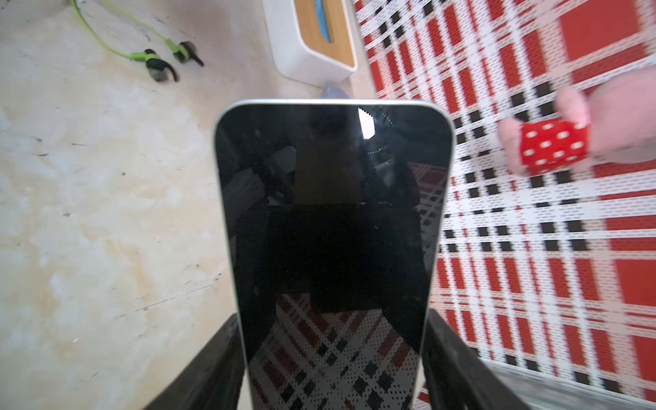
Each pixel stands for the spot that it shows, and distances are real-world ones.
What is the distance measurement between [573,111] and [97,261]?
1.745 feet

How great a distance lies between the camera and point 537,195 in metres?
0.414

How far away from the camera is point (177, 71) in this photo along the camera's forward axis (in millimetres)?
245

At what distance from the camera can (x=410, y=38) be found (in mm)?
511

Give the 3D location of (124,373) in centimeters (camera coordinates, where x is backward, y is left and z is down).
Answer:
(-18.1, 16.3, 12.7)

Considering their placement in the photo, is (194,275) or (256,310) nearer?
(256,310)

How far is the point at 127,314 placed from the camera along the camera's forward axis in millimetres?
187

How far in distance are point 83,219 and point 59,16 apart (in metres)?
0.159

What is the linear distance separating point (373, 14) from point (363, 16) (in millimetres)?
32

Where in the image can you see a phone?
[330,220]

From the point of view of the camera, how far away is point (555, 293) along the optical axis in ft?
1.365

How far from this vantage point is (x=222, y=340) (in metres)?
0.077

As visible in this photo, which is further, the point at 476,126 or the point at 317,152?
the point at 476,126

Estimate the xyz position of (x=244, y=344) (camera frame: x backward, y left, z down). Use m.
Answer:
(-0.087, 0.033, 0.051)

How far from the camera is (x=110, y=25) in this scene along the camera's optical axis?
21.2cm

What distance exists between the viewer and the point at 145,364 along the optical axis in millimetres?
190

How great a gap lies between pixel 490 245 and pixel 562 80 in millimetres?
291

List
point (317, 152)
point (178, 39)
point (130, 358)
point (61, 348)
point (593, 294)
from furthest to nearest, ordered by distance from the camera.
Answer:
point (593, 294)
point (178, 39)
point (130, 358)
point (61, 348)
point (317, 152)
